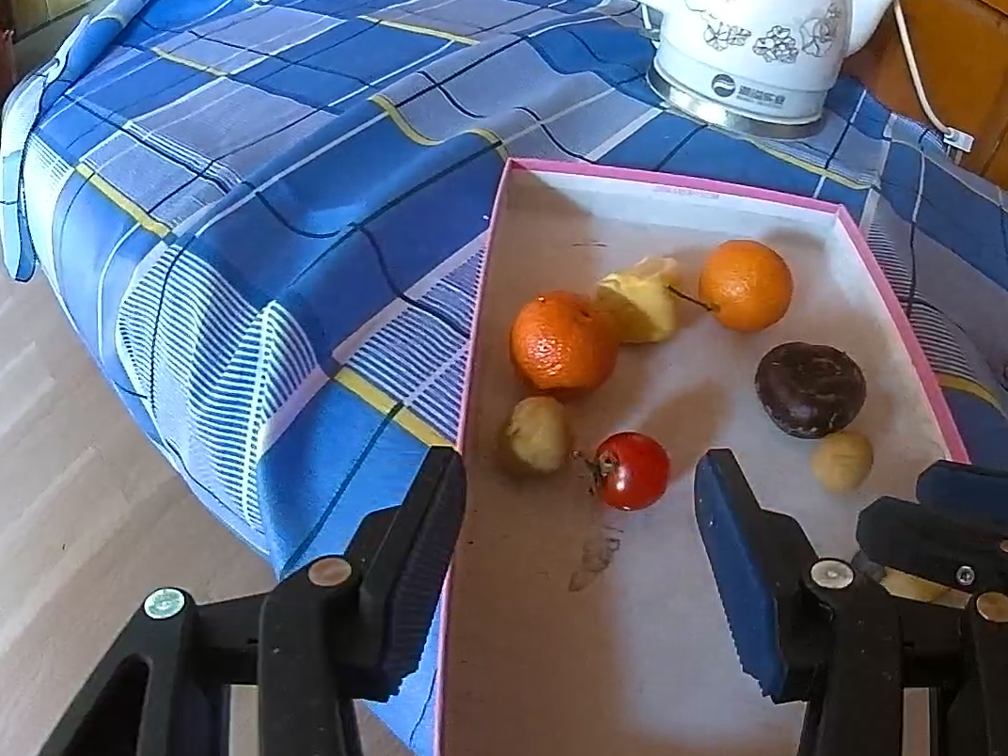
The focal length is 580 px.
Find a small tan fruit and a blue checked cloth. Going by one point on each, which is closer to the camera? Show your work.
Small tan fruit: at (537, 435), depth ≈ 17.8 cm
Blue checked cloth: at (297, 244), depth ≈ 25.9 cm
Compare the depths: 17.8 < 25.9
Answer: small tan fruit
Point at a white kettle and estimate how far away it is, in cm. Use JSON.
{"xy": [762, 15], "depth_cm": 35.2}
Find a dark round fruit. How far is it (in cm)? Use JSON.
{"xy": [809, 389], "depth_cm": 20.4}
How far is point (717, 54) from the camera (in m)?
0.381
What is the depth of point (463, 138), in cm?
30.9
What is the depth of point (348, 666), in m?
0.062
